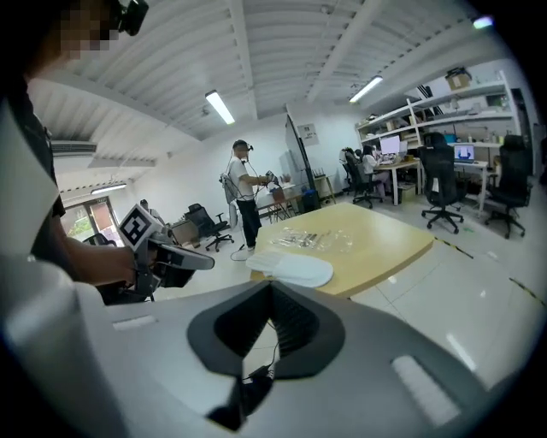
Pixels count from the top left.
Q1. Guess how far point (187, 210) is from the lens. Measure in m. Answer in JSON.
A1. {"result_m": 3.60}

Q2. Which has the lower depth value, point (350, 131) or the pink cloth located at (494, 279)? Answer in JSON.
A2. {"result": null}

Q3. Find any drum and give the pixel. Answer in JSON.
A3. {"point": null}

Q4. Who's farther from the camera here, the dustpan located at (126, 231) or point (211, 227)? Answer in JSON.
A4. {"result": null}

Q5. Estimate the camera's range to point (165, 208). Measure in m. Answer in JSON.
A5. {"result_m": 3.52}

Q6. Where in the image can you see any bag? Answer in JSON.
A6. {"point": [320, 240]}

